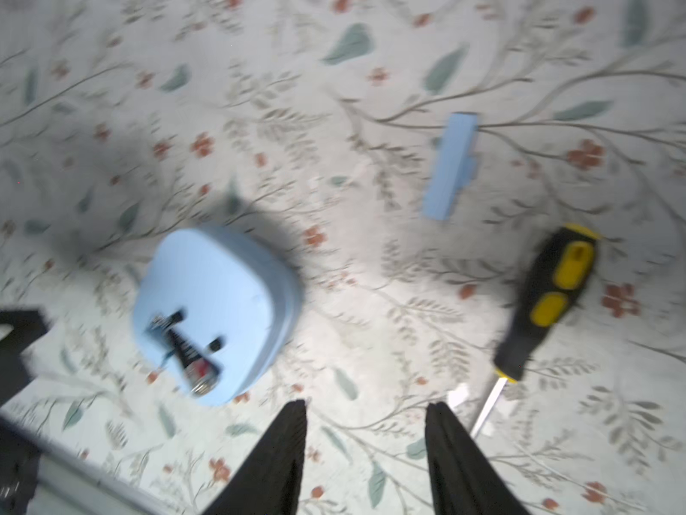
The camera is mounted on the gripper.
How far off are the gripper fingertips from the black-and-yellow rubber-handled screwdriver? Answer in a sentence. Answer: Measured from the fingertips, the black-and-yellow rubber-handled screwdriver is 11.6 centimetres away.
